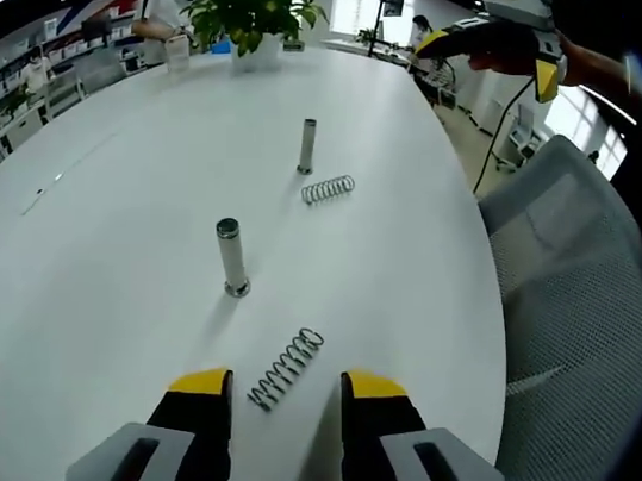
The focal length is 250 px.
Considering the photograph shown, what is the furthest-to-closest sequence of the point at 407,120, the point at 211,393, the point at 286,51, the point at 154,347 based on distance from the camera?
the point at 286,51 → the point at 407,120 → the point at 154,347 → the point at 211,393

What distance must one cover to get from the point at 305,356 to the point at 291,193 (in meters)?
0.15

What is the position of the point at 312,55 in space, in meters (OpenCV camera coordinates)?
(-0.011, -0.920, 1.006)

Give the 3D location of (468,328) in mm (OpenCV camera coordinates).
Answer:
(118, 65, 165)

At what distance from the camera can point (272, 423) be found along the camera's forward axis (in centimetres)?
10.6

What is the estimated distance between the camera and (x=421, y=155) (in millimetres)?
341

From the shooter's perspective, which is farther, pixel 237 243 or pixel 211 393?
pixel 237 243

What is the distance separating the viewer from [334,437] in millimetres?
106

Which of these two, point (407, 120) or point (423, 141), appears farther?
point (407, 120)

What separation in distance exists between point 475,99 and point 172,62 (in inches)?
225.08

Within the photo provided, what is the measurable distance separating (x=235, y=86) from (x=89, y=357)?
57.4 centimetres

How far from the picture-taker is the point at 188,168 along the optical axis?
23.9cm

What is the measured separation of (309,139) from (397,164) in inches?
5.24

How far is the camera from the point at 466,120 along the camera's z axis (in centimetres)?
395.2

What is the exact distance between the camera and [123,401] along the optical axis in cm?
9.0

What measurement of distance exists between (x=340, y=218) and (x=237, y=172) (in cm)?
11.6

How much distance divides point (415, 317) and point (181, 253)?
17.7cm

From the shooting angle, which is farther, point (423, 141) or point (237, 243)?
point (423, 141)

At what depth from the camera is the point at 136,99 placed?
1.403 feet

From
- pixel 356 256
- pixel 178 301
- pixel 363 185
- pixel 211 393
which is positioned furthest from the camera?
pixel 363 185

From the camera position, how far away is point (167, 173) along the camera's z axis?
0.23 m

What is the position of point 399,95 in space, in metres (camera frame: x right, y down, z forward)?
(0.232, -0.409, 0.607)

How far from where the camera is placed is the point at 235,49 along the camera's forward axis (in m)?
0.54
